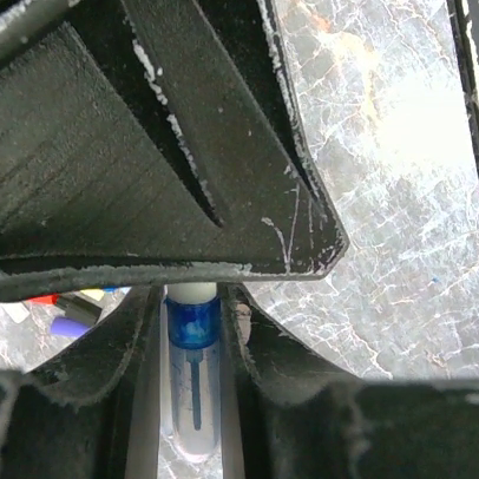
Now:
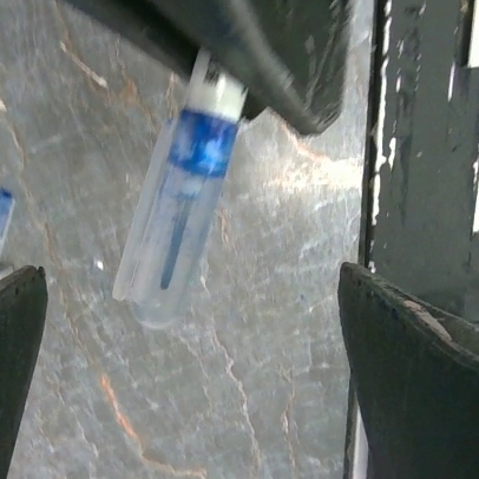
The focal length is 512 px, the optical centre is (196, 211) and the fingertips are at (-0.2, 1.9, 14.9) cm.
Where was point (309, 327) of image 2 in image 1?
[450, 308]
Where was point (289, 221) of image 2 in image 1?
[402, 207]
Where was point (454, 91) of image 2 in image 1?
out of view
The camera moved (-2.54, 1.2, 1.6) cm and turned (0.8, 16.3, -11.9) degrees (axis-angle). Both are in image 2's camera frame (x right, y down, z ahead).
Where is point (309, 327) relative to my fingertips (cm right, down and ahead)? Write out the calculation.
In image 1: (450, 308)
Lens distortion: small
With the camera's turn undone = (450, 308) rotated by (-0.8, -16.3, 11.9) degrees = (265, 339)
Shift in x = 265 - 309 = -44 px
Pixels from centre = 265 - 196 = 69 px
Depth = (focal length × move right - pixels from centre × move ahead) / shift = (512 × (-2.54) - 69 × 1.6) / (-44) = (-1300.48 - 110.4) / (-44) = -1410.88 / (-44) = 32.1 cm
Right of the camera = (x - centre x) × depth / focal length = (309 - 196) × 32.1 / 512 = 7.1 cm
Down from the camera = (y - centre y) × depth / focal length = (327 - 211) × 32.1 / 512 = 7.3 cm
Offset = (right, down, depth) - fingertips = (7.1, 7.3, 32.1) - (-0.2, 1.9, 14.9) = (7.3, 5.4, 17.2) cm
Would closing now pinch that exact spot? no
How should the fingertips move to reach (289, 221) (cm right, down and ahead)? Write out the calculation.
In image 1: (402, 207)
Lens distortion: small
With the camera's turn undone = (402, 207) rotated by (-0.8, -16.3, 11.9) degrees = (243, 239)
Shift in x = 243 - 289 = -46 px
Pixels from centre = 243 - 196 = 47 px
Depth = (focal length × move right - pixels from centre × move ahead) / shift = (512 × (-2.54) - 47 × 1.6) / (-46) = (-1300.48 - 75.2) / (-46) = -1375.68 / (-46) = 29.9 cm
Right of the camera = (x - centre x) × depth / focal length = (289 - 196) × 29.9 / 512 = 5.4 cm
Down from the camera = (y - centre y) × depth / focal length = (221 - 211) × 29.9 / 512 = 0.6 cm
Offset = (right, down, depth) - fingertips = (5.4, 0.6, 29.9) - (-0.2, 1.9, 14.9) = (5.6, -1.3, 15.0) cm
Would closing now pinch that exact spot? no
